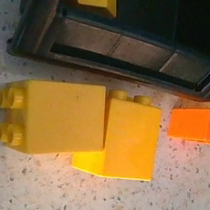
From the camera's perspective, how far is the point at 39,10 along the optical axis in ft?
0.439

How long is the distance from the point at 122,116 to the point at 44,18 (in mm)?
62

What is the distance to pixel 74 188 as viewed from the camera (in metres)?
0.194

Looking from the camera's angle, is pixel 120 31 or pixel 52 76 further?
pixel 52 76

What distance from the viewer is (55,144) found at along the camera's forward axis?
15.4 centimetres

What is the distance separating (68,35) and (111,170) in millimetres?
66

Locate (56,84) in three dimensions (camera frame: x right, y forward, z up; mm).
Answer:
(-21, 154, 9)

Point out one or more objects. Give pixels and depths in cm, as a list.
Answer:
- black bin (117, 53): 16.5 cm
- orange brick (206, 126): 20.6 cm

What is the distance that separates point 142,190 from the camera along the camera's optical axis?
22.0 cm

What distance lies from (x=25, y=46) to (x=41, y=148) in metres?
0.043

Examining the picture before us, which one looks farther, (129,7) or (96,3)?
(129,7)

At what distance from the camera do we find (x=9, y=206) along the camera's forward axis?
0.573ft

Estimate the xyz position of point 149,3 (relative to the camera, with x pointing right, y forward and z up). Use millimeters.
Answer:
(26, 219, 61)

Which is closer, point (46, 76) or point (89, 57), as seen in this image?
point (89, 57)

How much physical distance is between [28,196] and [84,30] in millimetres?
89

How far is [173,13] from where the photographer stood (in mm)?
229

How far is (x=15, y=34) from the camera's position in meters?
0.142

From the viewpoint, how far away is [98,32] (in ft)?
0.506
